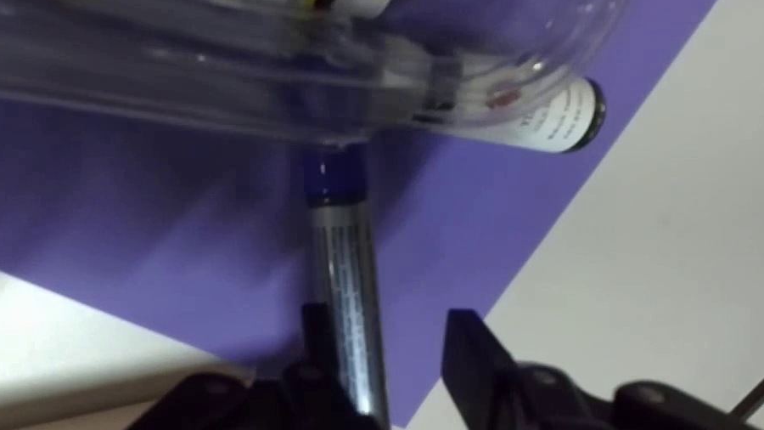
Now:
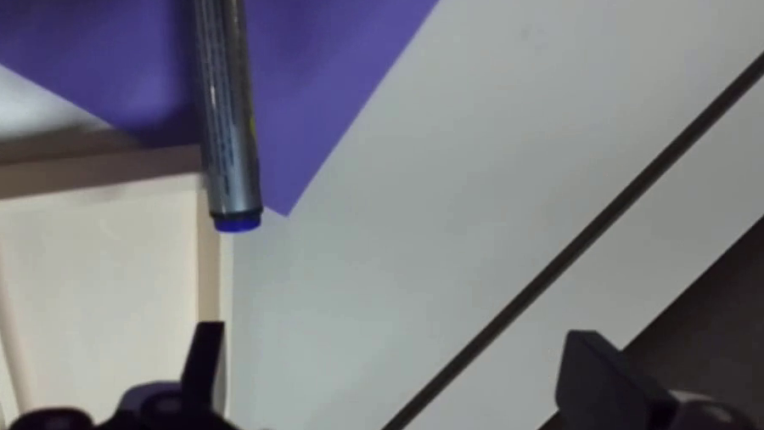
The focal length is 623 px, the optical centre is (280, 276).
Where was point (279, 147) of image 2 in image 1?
[398, 360]
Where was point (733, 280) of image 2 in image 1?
out of view
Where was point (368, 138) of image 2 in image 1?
hidden
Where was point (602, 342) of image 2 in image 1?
on the gripper
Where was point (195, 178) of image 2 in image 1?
hidden
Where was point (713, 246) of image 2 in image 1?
out of view
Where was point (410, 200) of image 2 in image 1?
hidden
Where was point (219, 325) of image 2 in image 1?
on the gripper
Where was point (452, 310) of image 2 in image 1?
out of view
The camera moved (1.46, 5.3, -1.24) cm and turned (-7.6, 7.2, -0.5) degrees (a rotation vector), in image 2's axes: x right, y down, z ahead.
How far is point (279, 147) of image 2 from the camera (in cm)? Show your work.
In image 1: (398, 360)
Lens distortion: small
Without the rotation = (398, 360) rotated by (7.6, -7.2, 0.5) degrees = (317, 277)
Shift in y = 277 - 147 = 130 px
Pixels from centre = 277 - 276 = 1 px
Depth = (focal length * move down - pixels from centre * move ahead) / shift = (623 * 5.3 - 1 * (-1.24)) / 130 = (3301.9 - (-1.24)) / 130 = 3303.14 / 130 = 25.4 cm
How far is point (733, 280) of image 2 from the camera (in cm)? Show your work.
In image 1: out of view, so can't triangulate
Depth ≈ 50.3 cm
